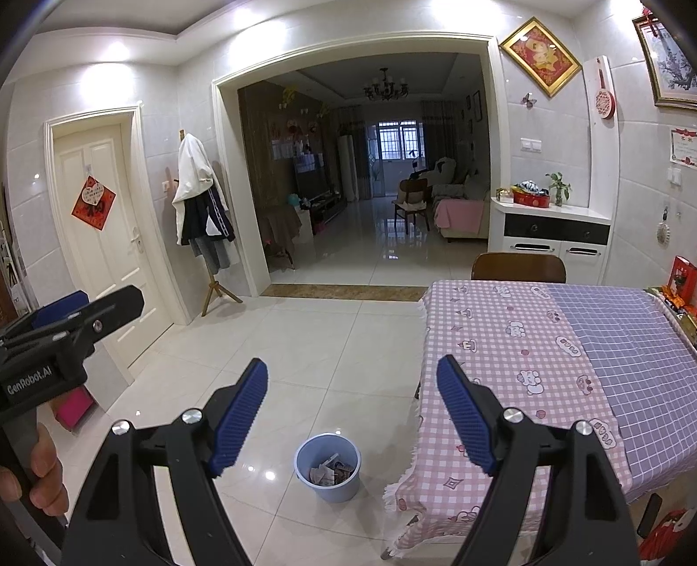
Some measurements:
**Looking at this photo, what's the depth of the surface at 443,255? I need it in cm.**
roughly 304.8cm

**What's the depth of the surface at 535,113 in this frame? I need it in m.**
roughly 1.272m

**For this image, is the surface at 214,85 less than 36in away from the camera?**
no

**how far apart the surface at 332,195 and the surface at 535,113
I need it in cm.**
roughly 437.9cm

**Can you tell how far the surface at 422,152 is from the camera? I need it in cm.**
roughly 566.7cm

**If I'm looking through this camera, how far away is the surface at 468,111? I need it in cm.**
roughly 424.5cm

